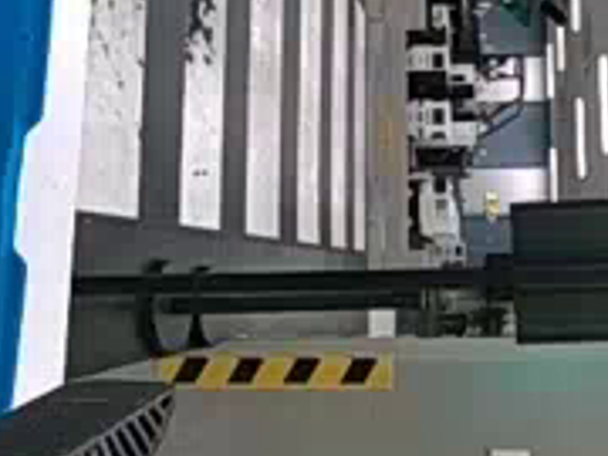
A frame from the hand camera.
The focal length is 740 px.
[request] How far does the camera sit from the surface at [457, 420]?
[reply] Its depth is about 93 in.
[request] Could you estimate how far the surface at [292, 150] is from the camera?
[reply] Somewhere near 168 in.
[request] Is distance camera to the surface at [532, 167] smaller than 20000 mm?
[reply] Yes.
